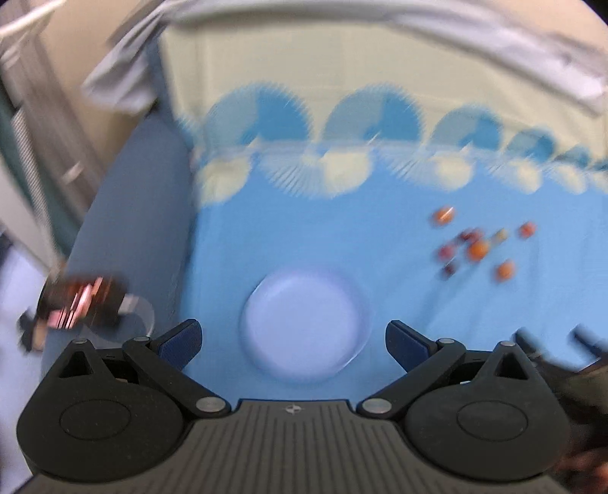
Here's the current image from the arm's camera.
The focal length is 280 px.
[INFO] distance camera to the white plate @ x=306, y=327: 45.7 cm
[INFO] farther one between the spot at x=273, y=393 and the spot at x=140, y=77: the spot at x=140, y=77
[INFO] the spot at x=407, y=156 camera depth: 67.9 cm
[INFO] distance from camera to the spot at x=189, y=109: 57.8 cm
[INFO] the spot at x=502, y=372 distance from viewpoint: 7.5 cm
[INFO] 3D distance between the white plate @ x=306, y=327 and the spot at x=189, y=109: 55.3 cm
